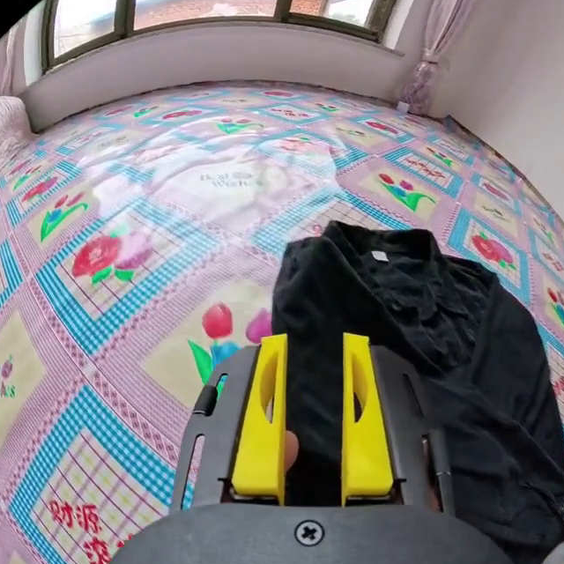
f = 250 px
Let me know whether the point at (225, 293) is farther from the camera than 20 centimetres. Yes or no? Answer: yes
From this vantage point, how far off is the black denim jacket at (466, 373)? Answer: 25.0 centimetres
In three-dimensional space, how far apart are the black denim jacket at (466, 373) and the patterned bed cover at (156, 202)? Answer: 60.4 centimetres
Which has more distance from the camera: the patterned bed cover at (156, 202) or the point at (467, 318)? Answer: the patterned bed cover at (156, 202)
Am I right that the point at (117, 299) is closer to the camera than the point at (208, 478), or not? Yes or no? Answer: no
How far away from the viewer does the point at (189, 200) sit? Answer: 46.8 centimetres
